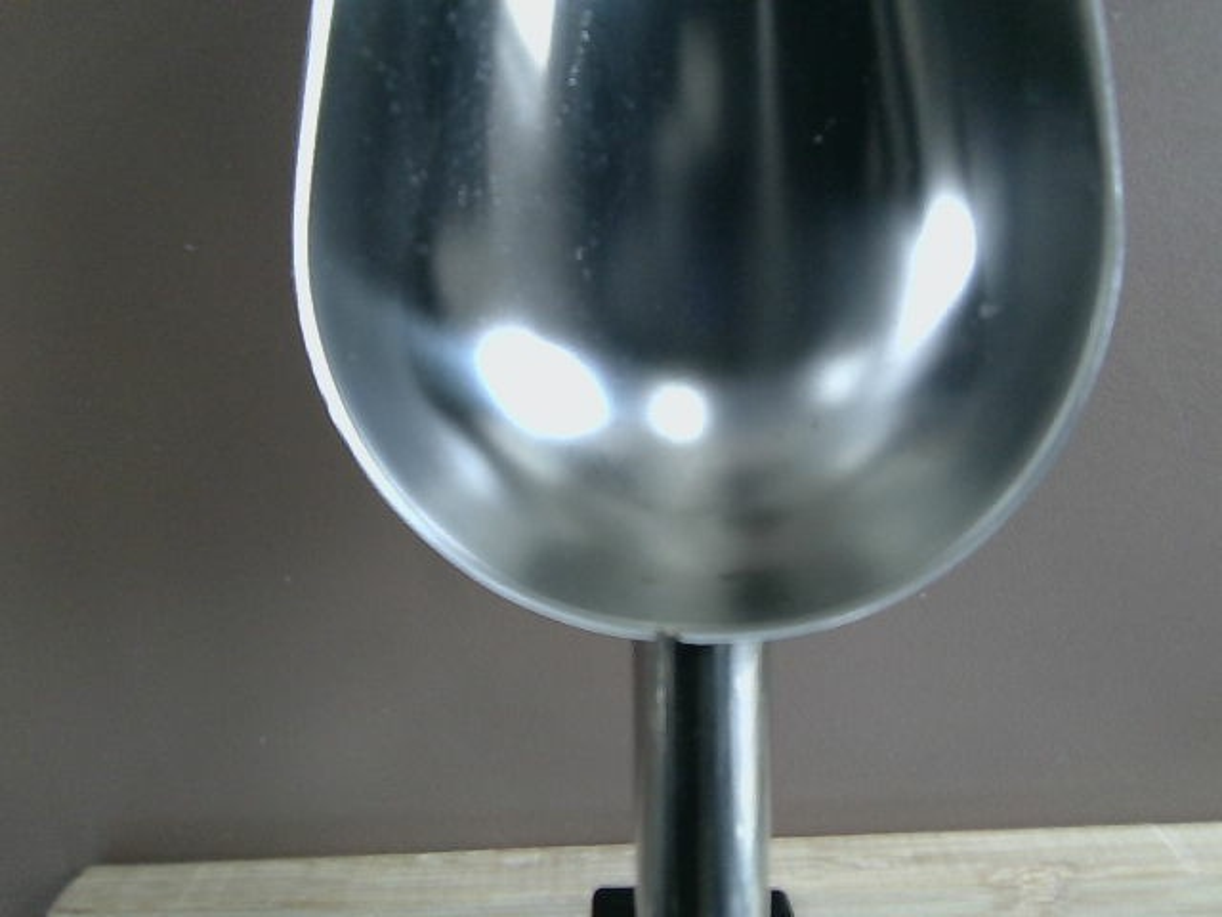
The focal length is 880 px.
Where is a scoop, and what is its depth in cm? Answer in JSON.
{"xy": [707, 306], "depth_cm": 13.7}
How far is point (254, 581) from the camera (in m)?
0.204
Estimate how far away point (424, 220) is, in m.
0.124
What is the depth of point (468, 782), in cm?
21.6
